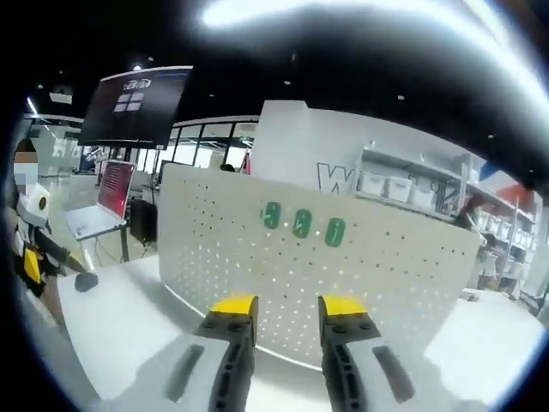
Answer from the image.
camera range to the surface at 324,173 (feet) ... 8.8
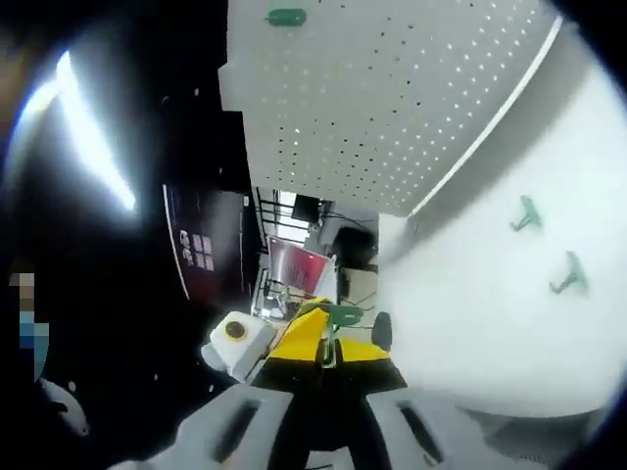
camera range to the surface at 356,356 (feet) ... 0.3
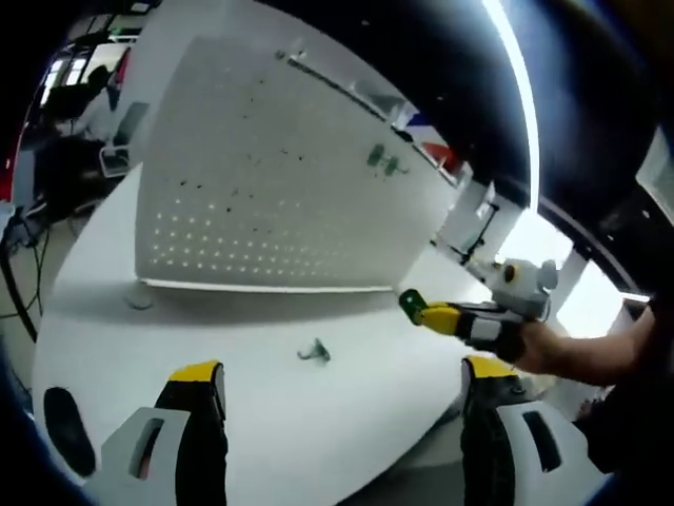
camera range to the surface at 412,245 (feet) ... 2.0
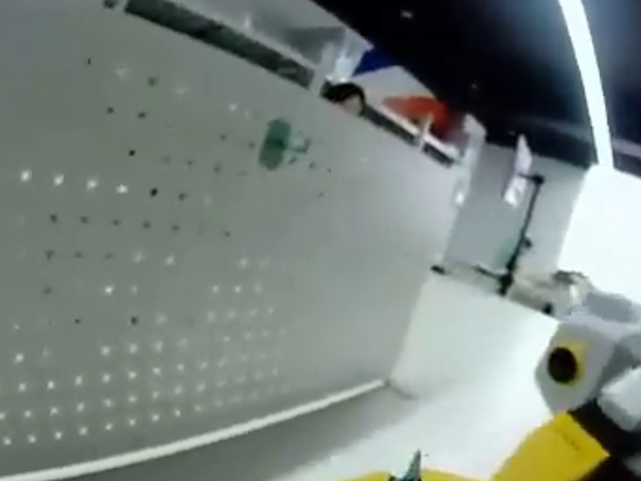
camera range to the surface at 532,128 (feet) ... 14.9
